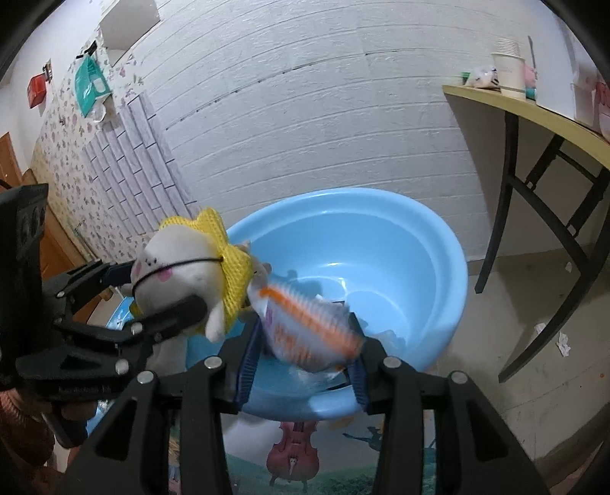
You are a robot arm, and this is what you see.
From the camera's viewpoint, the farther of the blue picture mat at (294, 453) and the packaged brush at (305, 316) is the blue picture mat.
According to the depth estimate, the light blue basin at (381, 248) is 0.248 m from the camera.
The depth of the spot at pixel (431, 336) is 0.106 m.
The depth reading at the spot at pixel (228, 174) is 0.712 m.
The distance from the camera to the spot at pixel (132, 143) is 0.651 m.
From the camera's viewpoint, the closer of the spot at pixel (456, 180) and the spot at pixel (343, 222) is the spot at pixel (343, 222).
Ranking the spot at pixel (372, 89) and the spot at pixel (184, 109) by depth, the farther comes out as the spot at pixel (184, 109).
